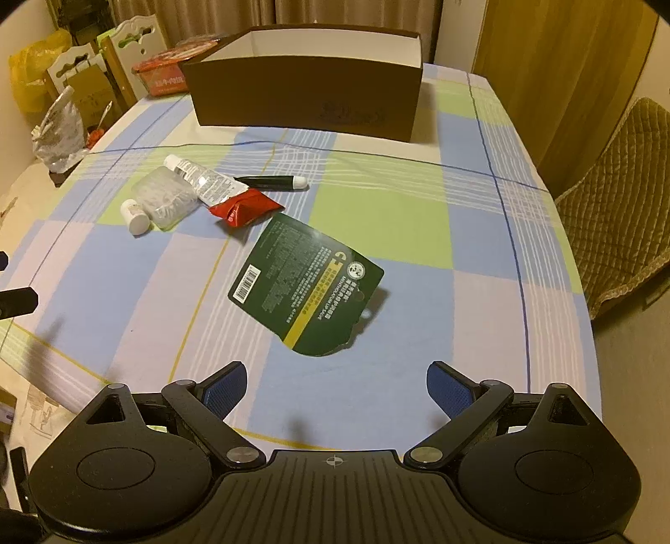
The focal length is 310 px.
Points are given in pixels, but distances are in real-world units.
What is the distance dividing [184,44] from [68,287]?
600 mm

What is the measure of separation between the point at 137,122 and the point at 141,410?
622 millimetres

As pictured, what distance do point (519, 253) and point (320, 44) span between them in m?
0.516

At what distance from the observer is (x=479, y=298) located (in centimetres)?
26.1

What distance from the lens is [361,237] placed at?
0.297 meters

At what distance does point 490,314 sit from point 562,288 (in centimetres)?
10.4

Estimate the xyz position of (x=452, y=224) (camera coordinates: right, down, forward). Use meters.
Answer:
(0.124, -0.069, 0.308)

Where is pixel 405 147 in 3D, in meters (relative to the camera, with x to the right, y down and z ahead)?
(0.095, -0.189, 0.382)

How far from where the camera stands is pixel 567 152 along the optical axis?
69.1cm

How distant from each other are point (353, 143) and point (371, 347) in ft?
0.920

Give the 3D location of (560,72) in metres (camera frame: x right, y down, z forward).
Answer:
(0.581, -0.559, 0.496)

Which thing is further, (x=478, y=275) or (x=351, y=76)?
(x=351, y=76)

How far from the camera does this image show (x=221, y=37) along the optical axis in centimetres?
49.8

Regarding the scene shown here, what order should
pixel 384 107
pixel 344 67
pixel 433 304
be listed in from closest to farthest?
pixel 433 304 → pixel 344 67 → pixel 384 107

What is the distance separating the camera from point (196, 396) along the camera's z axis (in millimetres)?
84

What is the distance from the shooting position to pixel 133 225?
0.938ft

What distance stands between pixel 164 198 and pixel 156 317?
13.7 centimetres

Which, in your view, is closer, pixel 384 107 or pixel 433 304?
pixel 433 304

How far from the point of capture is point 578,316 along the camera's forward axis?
247 millimetres

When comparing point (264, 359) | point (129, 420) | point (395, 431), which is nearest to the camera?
point (129, 420)

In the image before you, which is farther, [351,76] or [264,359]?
[351,76]

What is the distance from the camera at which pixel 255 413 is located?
211mm

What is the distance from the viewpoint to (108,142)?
0.428 metres
